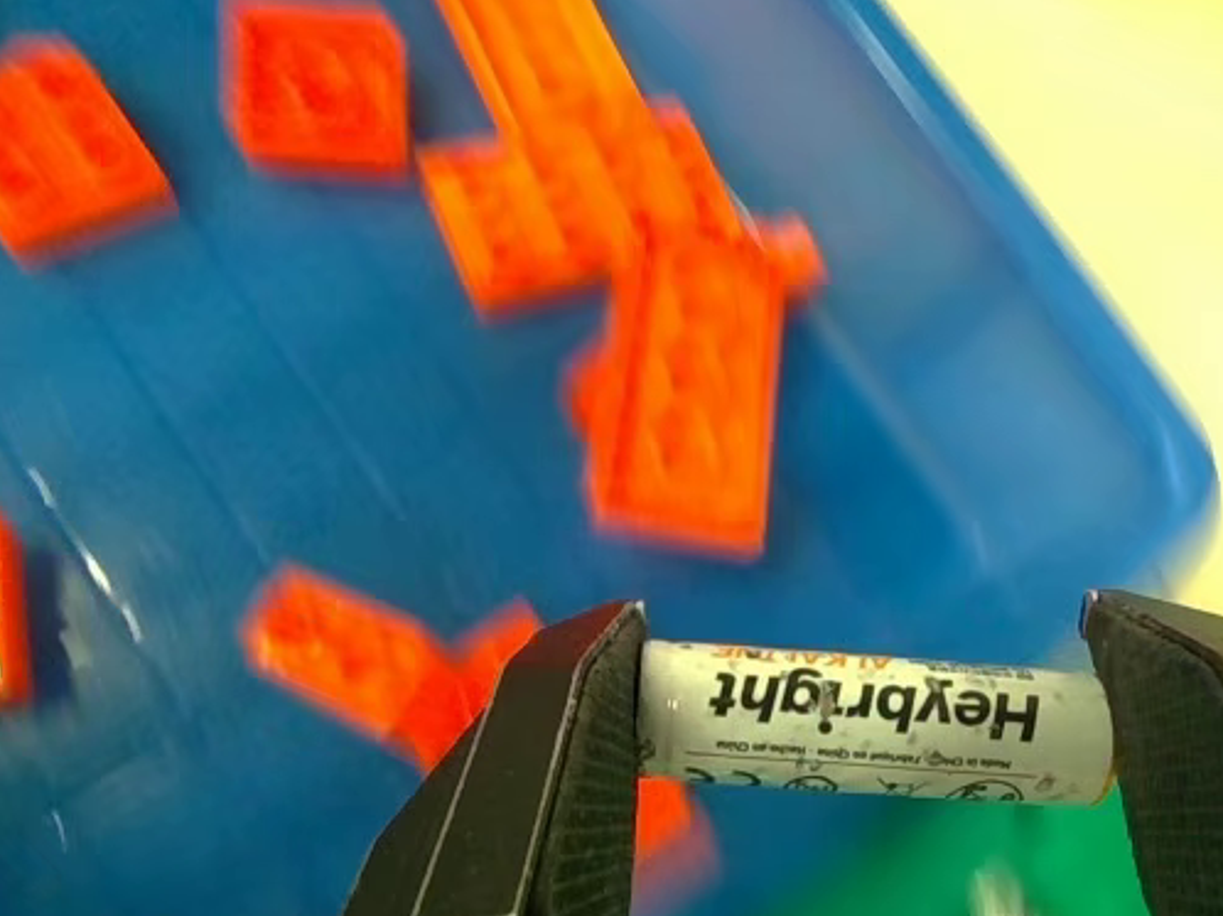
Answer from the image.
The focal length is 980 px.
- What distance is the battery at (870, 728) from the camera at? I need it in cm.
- 9.4 centimeters.
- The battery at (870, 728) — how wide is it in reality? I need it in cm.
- It measures about 1.3 centimeters.
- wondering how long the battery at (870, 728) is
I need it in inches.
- around 1.8 inches
